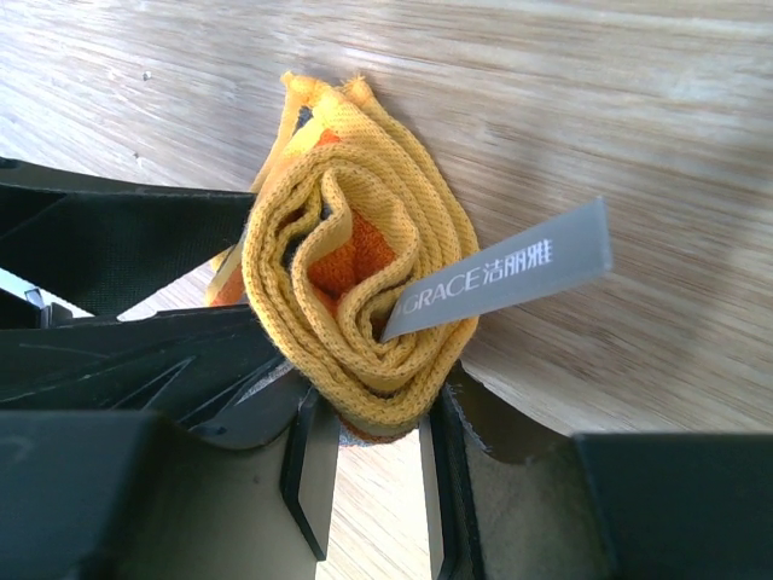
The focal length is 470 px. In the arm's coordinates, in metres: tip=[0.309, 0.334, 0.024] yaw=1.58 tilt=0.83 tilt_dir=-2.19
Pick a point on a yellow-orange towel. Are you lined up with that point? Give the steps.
Yellow-orange towel: at (355, 218)
Spot straight below the gripper: (403, 332)
Error right in the image ≈ 0.005 m (measured in the arm's xy plane; from this camera angle, the point appears left of the landing spot)
Error up in the image ≈ 0.046 m
Image right, in the arm's axes = (cos(yaw), sin(yaw)) = (cos(1.58), sin(1.58)) = (-0.009, 1.000)
Image up, in the arm's axes = (-sin(yaw), cos(yaw)) = (-1.000, -0.009)
Move = error right × image right + error up × image up = 0.005 × (-0.009, 1.000) + 0.046 × (-1.000, -0.009) = (-0.046, 0.005) m
New position = tip + move = (0.309, 0.334) + (-0.046, 0.005) = (0.263, 0.339) m
Distance to move = √((-0.046)² + 0.005²) = 0.046 m
Lined up (within 0.02 m)? 0.046 ≥ 0.02, so no
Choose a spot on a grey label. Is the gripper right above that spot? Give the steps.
Grey label: at (564, 253)
Spot straight below the gripper: (403, 332)
Error right in the image ≈ 0.064 m
Error up in the image ≈ 0.054 m
Image right, in the arm's axes = (cos(yaw), sin(yaw)) = (cos(1.58), sin(1.58)) = (-0.009, 1.000)
Image up, in the arm's axes = (-sin(yaw), cos(yaw)) = (-1.000, -0.009)
Move = error right × image right + error up × image up = 0.064 × (-0.009, 1.000) + 0.054 × (-1.000, -0.009) = (-0.055, 0.064) m
New position = tip + move = (0.309, 0.334) + (-0.055, 0.064) = (0.254, 0.398) m
Distance to move = √((-0.055)² + 0.064²) = 0.084 m
Lined up (within 0.02 m)? 0.084 ≥ 0.02, so no
